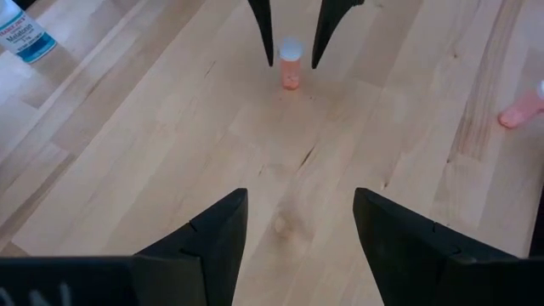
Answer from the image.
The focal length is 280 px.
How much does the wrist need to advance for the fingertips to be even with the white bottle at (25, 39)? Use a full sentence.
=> Along the gripper's pointing direction, the white bottle at (25, 39) lies ahead of the fingertips by 28.5 centimeters.
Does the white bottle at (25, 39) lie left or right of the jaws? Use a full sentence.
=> To reach the white bottle at (25, 39), the hand has to go left.
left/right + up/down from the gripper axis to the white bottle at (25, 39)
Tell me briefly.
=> It's 33.3 centimeters left and 7.6 centimeters up.
